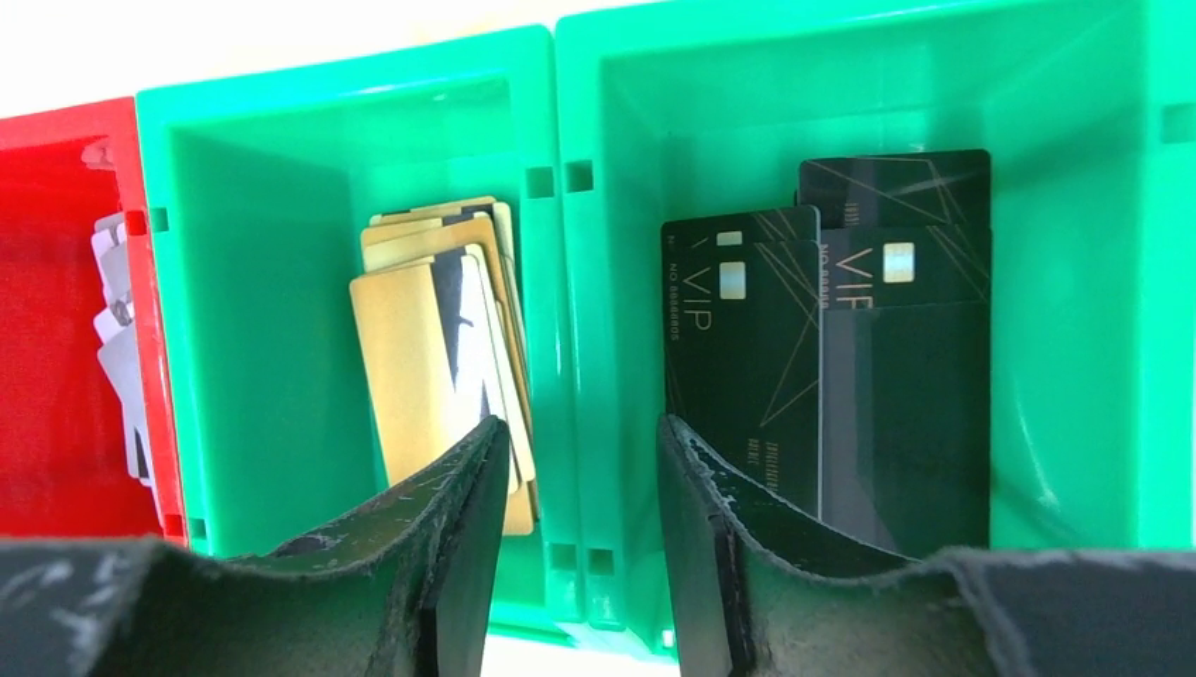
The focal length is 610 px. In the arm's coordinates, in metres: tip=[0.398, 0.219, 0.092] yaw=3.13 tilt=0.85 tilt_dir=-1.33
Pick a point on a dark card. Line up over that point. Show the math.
Dark card: at (741, 268)
Where the gripper would land: (582, 426)
Error right in the picture ≈ 0.036 m
Error up in the picture ≈ 0.040 m
Picture right, in the arm's axes = (cos(yaw), sin(yaw)) = (cos(3.13), sin(3.13)) = (-1.000, 0.012)
Picture up, in the arm's axes = (-sin(yaw), cos(yaw)) = (-0.012, -1.000)
Move = error right * picture right + error up * picture up = 0.036 * (-1.000, 0.012) + 0.040 * (-0.012, -1.000) = (-0.036, -0.040) m
Goal = tip + move = (0.398, 0.219) + (-0.036, -0.040) = (0.362, 0.179) m
Length of the move = sqrt((-0.036)^2 + (-0.040)^2) = 0.054 m
Lined up to begin with (within 0.02 m)? 0.054 >= 0.02, so no
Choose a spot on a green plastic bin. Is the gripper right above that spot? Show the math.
Green plastic bin: at (715, 90)
Where the gripper would land: (582, 426)
Error right in the picture ≈ 0.029 m
Error up in the picture ≈ 0.085 m
Picture right, in the arm's axes = (cos(yaw), sin(yaw)) = (cos(3.13), sin(3.13)) = (-1.000, 0.012)
Picture up, in the arm's axes = (-sin(yaw), cos(yaw)) = (-0.012, -1.000)
Move = error right * picture right + error up * picture up = 0.029 * (-1.000, 0.012) + 0.085 * (-0.012, -1.000) = (-0.030, -0.085) m
Goal = tip + move = (0.398, 0.219) + (-0.030, -0.085) = (0.368, 0.134) m
Length of the move = sqrt((-0.030)^2 + (-0.085)^2) = 0.090 m
Lined up (within 0.02 m)? 0.090 >= 0.02, so no
